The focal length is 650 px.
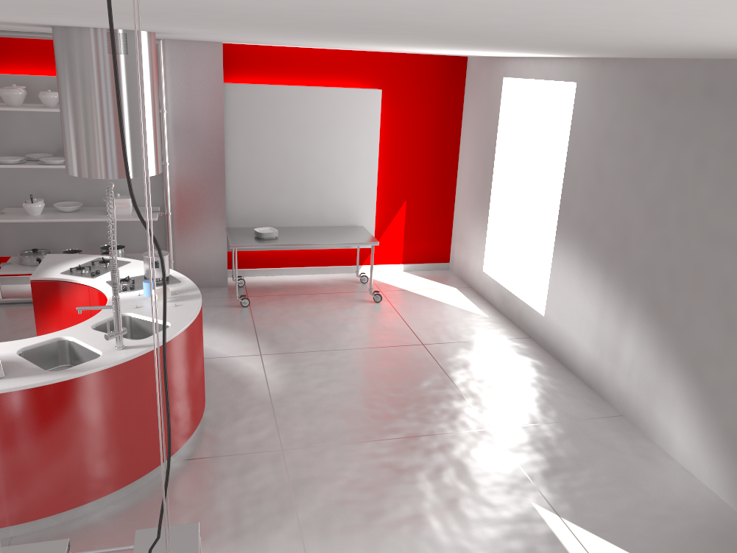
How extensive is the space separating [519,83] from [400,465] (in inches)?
171

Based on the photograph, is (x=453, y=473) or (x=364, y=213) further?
(x=364, y=213)

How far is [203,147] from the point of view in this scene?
22.4 feet

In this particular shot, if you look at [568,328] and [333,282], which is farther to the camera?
[333,282]

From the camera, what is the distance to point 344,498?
390 cm

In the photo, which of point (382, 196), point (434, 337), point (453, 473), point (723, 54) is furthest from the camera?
point (382, 196)

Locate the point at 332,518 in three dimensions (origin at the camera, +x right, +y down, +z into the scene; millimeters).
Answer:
(-206, 1376, 3723)

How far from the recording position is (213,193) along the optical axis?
22.9 ft

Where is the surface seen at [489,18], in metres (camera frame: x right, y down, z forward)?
(0.32, -0.68, 1.71)

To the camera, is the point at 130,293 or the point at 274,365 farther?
the point at 274,365

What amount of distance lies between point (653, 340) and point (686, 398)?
0.47m

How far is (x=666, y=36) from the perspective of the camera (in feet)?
6.90

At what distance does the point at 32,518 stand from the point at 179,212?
4.04 m

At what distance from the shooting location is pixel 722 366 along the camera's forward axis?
4.01 metres

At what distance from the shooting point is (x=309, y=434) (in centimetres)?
455

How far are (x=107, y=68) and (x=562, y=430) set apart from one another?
156 inches

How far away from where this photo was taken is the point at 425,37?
305cm

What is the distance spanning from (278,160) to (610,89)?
11.7 ft

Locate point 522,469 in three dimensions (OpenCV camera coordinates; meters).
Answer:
(1.01, 1.26, 4.26)

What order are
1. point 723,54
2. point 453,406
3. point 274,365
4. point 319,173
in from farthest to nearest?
point 319,173, point 274,365, point 453,406, point 723,54

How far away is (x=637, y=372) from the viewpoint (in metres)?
4.80

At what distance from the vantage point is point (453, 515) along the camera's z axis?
149 inches

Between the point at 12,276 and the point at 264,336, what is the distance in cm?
311
